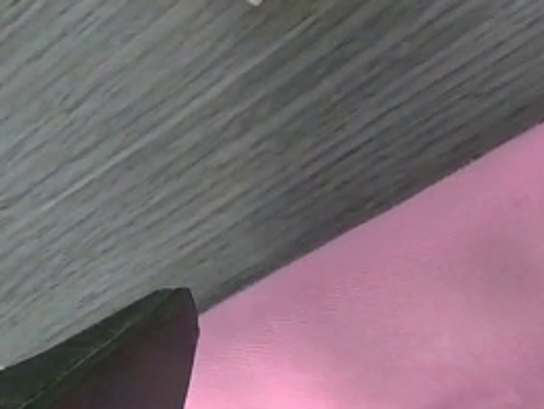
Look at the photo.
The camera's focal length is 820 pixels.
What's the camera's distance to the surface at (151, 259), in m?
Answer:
0.182 metres
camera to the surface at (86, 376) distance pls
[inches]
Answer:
4.3 inches
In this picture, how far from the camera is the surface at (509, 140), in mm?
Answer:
144 millimetres
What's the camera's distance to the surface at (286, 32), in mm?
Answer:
157 millimetres
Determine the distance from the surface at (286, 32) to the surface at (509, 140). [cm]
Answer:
4.7 centimetres
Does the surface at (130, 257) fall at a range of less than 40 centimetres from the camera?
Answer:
yes
